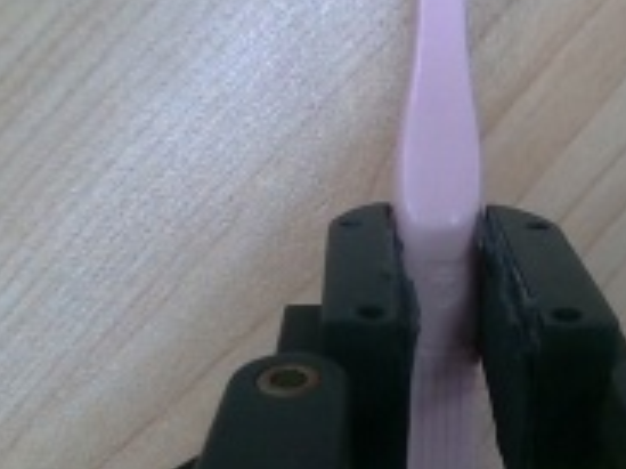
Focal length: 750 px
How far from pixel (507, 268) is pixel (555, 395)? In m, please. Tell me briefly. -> Taking depth into account, pixel (555, 395) and pixel (507, 268) are 0.018m apart.
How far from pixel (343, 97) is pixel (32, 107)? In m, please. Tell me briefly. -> Taking depth into account, pixel (32, 107) and pixel (343, 97) are 0.051m apart.
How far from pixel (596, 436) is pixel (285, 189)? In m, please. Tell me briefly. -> Taking depth into account, pixel (285, 189) and pixel (596, 436) are 0.067m apart.
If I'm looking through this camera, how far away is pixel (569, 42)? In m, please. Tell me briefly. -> From the viewpoint of this photo, pixel (569, 42) is 0.122m away.
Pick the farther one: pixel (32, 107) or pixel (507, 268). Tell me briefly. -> Comparing pixel (32, 107) with pixel (507, 268), the object at greater depth is pixel (32, 107).
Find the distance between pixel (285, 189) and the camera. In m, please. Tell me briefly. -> Pixel (285, 189) sits 0.127m from the camera.
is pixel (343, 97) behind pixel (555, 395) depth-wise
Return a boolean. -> True
